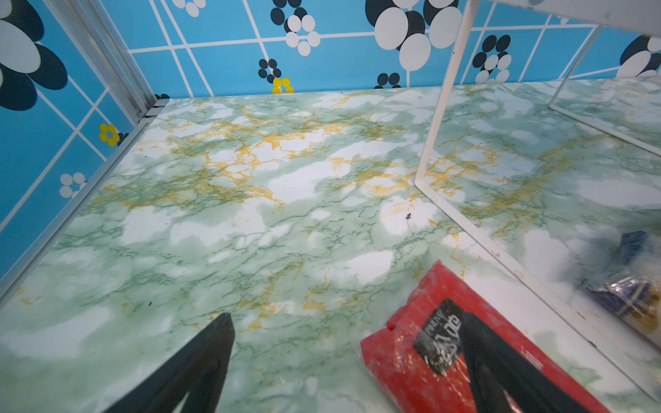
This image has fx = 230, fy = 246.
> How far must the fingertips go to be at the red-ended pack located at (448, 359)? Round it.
7 centimeters
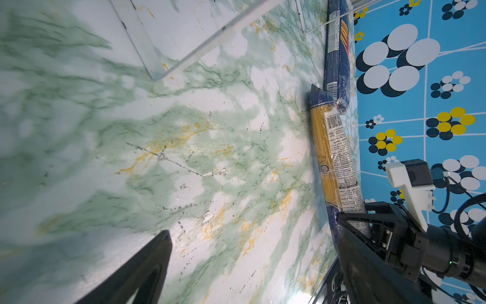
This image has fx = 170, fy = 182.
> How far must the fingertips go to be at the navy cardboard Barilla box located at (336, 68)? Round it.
37 centimeters
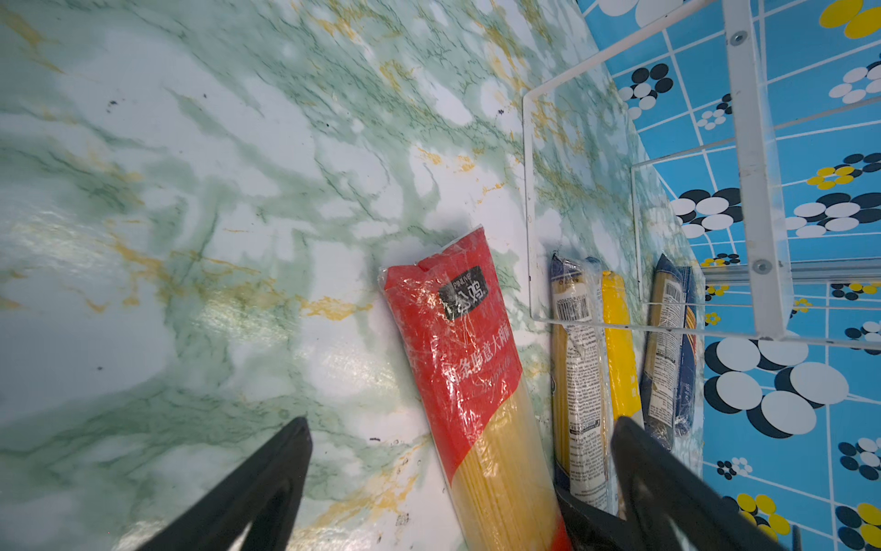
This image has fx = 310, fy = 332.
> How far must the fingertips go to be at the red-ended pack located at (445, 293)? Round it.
9 centimeters
